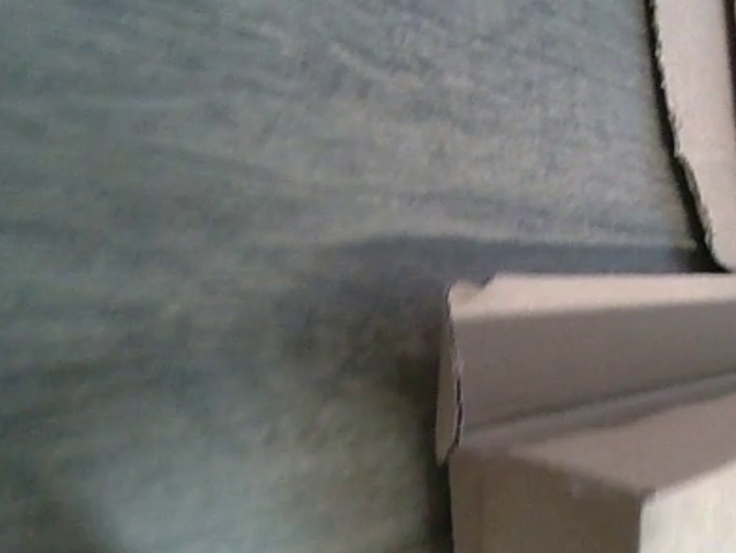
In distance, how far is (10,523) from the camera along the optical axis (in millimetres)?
97

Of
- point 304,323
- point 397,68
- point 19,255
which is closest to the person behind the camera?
point 19,255

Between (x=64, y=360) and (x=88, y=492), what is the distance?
0.018 meters

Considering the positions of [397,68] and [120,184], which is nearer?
[120,184]

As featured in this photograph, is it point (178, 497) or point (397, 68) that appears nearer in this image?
point (178, 497)

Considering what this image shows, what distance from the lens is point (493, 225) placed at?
162 millimetres

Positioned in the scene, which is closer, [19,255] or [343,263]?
[19,255]

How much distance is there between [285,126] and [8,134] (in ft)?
0.142

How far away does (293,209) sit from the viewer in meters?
0.130

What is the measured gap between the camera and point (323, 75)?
13.8 cm

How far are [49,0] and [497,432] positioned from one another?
102 mm

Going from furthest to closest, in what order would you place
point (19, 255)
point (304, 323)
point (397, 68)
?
1. point (397, 68)
2. point (304, 323)
3. point (19, 255)

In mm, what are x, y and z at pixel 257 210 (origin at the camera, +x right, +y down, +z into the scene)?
(-18, -11, 126)

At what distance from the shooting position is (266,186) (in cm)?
12.7

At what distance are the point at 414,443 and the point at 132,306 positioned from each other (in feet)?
0.193

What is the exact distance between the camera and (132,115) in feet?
0.377

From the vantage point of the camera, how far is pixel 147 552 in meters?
0.107

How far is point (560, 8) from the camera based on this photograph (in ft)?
0.615

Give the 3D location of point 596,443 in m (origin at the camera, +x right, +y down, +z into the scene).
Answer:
(0.042, 0.030, 0.129)

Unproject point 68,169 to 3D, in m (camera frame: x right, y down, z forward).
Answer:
(-0.041, -0.014, 0.108)

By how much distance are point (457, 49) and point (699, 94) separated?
0.103m

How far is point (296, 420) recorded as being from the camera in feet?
0.409

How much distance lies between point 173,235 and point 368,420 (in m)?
0.047
